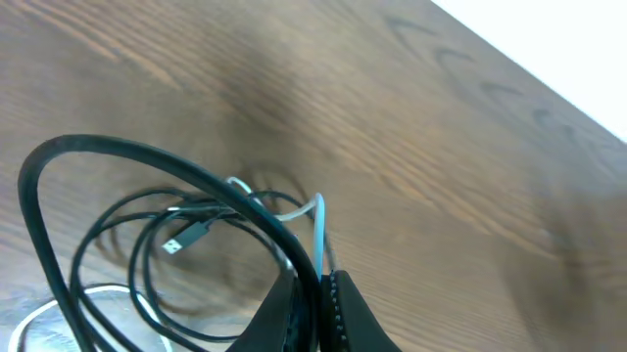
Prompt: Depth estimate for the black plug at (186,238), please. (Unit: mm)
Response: The camera is 285 mm from the black plug at (186,238).

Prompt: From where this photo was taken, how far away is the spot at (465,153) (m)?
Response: Roughly 0.469 m from the viewpoint.

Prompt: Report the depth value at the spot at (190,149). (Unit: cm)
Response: The camera is 30.6 cm from the spot at (190,149).

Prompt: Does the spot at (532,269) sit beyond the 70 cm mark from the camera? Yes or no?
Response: no

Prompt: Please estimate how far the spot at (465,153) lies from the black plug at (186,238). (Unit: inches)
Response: Best guess: 15.6 in.

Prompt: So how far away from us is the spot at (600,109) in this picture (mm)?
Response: About 641 mm from the camera.

